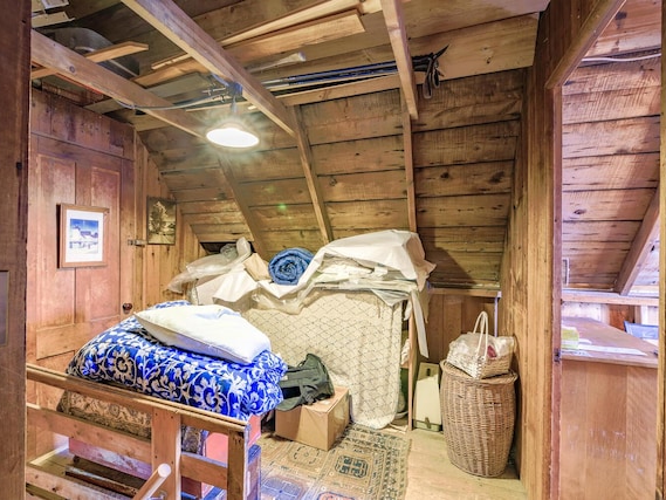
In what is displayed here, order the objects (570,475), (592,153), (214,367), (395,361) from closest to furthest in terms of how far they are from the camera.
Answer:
(214,367) < (570,475) < (592,153) < (395,361)

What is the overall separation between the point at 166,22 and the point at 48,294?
183 centimetres

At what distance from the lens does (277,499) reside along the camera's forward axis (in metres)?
1.71

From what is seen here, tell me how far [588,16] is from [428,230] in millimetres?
1646

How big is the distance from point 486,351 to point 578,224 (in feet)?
3.64

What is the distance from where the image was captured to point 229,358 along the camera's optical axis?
1315 mm

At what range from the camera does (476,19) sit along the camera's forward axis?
63.5 inches

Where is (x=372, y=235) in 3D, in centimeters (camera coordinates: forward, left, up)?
(250, -29, 10)

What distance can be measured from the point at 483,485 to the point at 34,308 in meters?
2.79

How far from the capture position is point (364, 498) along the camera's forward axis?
1.74 meters

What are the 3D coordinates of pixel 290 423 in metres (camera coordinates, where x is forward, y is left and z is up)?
(2.20, 0.28, -1.15)

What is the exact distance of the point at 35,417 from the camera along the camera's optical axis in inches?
52.1

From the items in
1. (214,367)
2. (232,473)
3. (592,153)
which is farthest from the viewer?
(592,153)

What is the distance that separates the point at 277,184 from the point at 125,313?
153cm

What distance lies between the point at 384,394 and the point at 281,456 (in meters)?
0.81

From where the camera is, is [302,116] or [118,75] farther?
[302,116]

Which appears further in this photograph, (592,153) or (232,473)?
(592,153)

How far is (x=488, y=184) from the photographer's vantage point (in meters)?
2.24

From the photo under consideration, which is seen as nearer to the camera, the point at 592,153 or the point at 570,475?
the point at 570,475

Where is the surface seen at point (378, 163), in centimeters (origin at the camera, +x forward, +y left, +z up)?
(231, -31, 59)

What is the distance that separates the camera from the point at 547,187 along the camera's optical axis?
1477 millimetres

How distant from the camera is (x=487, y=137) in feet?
6.82

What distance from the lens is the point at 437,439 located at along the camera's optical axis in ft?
7.63
